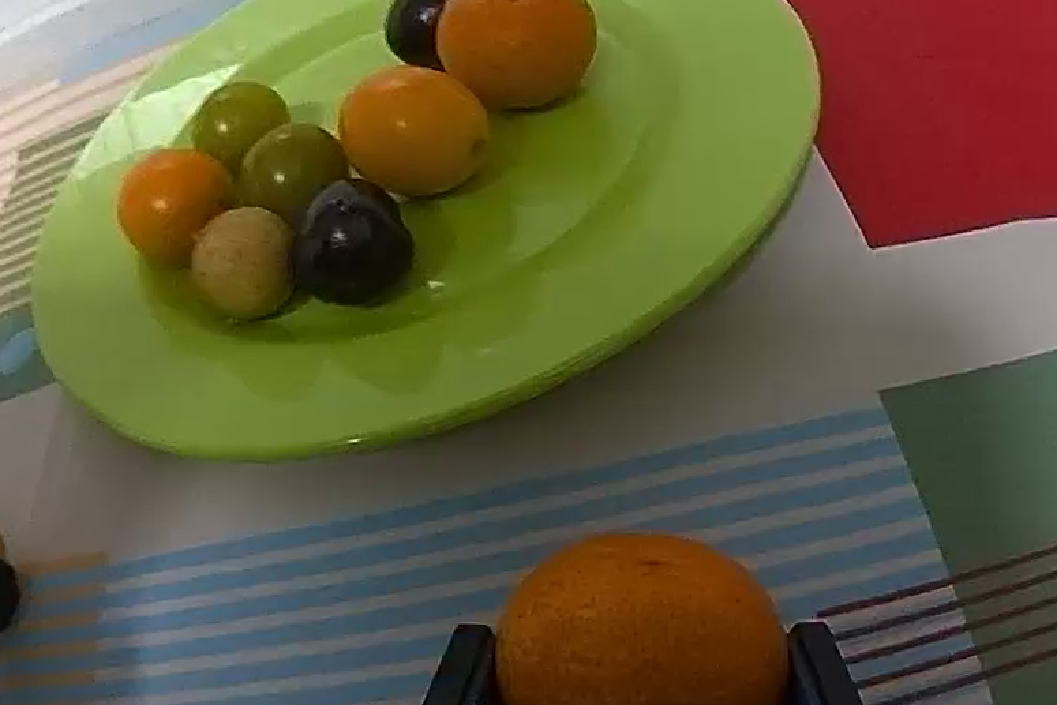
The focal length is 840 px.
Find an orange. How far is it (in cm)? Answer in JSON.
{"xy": [638, 648], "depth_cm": 10.2}
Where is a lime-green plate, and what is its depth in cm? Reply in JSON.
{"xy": [608, 205], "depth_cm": 18.4}
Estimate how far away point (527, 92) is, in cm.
20.1
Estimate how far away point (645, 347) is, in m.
0.172
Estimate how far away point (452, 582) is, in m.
0.147
